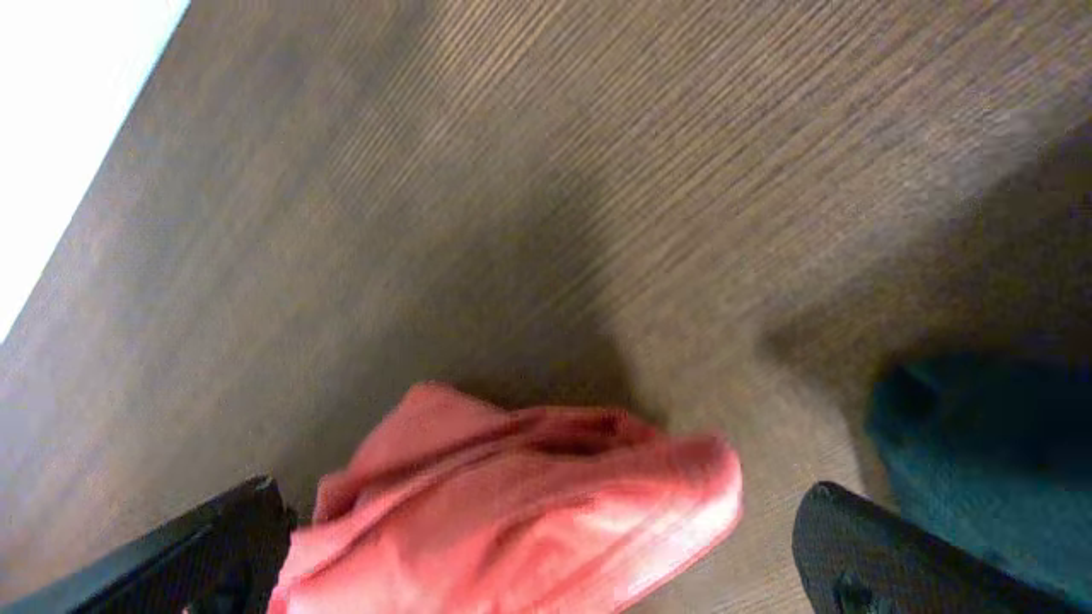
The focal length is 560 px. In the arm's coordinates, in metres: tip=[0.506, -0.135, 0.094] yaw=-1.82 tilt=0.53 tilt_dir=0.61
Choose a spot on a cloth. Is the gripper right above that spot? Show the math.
Cloth: pixel (540, 509)
Spot straight below the gripper: (663, 385)
Error right in the picture ≈ -0.017 m
Error up in the picture ≈ -0.019 m
Picture right, in the arm's axes = (cos(yaw), sin(yaw)) = (cos(-1.82), sin(-1.82)) = (-0.247, -0.969)
Picture up, in the arm's axes = (-sin(yaw), cos(yaw)) = (0.969, -0.247)
Move = error right · picture right + error up · picture up = -0.017 · (-0.247, -0.969) + (-0.019) · (0.969, -0.247) = (-0.014, 0.021) m
New position = tip + move = (0.506, -0.135) + (-0.014, 0.021) = (0.492, -0.114) m
Distance to move = √((-0.014)² + 0.021²) = 0.025 m
Lined up (within 0.02 m)? 0.025 ≥ 0.02, so no
